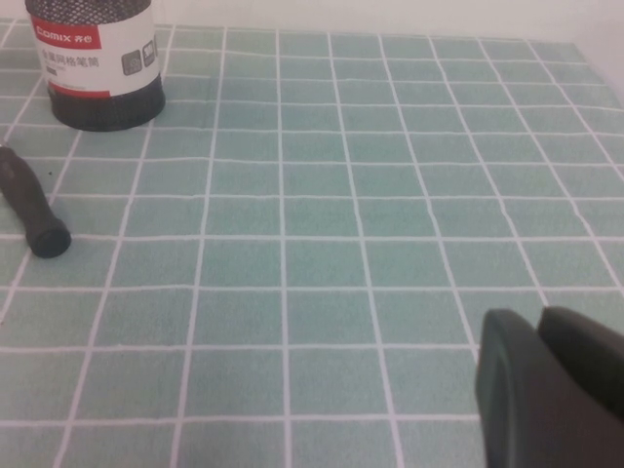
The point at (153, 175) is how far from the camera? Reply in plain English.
The depth is 41.1cm.
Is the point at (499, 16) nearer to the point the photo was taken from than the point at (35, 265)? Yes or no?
no
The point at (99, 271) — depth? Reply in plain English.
33.5cm or so.
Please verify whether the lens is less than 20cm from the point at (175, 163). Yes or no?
no
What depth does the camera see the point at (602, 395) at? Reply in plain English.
Maybe 8.5cm.
